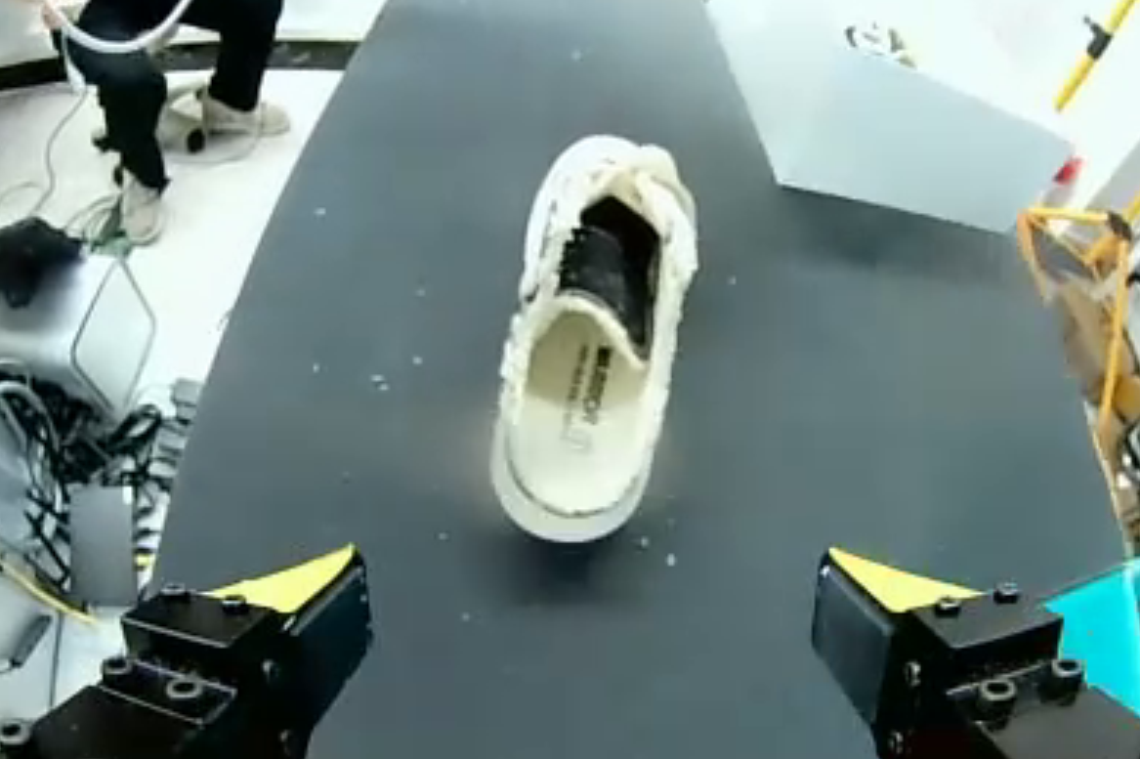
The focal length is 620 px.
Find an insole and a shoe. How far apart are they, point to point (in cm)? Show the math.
Insole: at (578, 426), depth ≈ 29.5 cm
Shoe: at (611, 244), depth ≈ 32.9 cm
Gap in the image plane ≈ 9.4 cm
Depth gap = 32.9 − 29.5 = 3.4 cm
Straight-line distance = √(gap in the image plane² + depth gap²) = √(9.4² + 3.4²) = 10.0 cm
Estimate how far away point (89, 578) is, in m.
0.685
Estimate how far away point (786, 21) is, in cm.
46.8
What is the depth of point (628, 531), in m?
0.306
